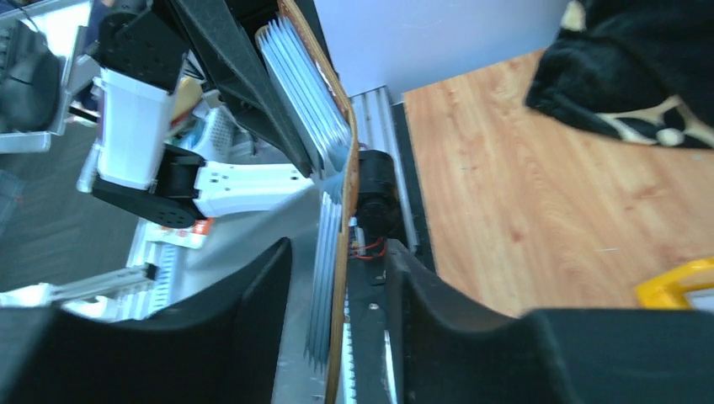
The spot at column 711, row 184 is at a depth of 44.4 centimeters.
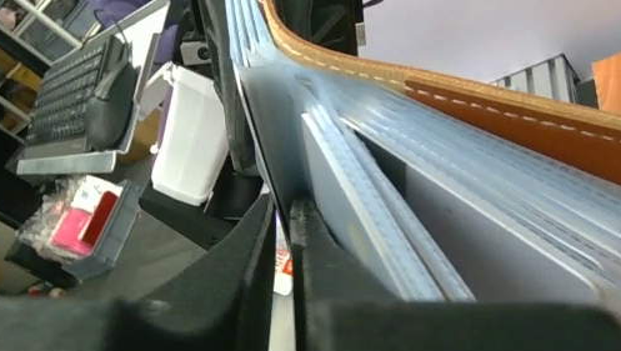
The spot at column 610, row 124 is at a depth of 9.6 centimeters.
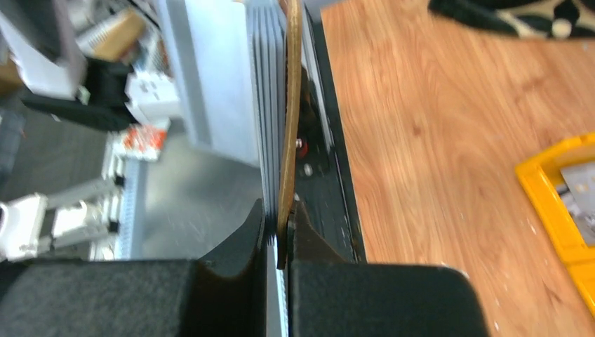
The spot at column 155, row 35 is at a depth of 67.6 centimeters.
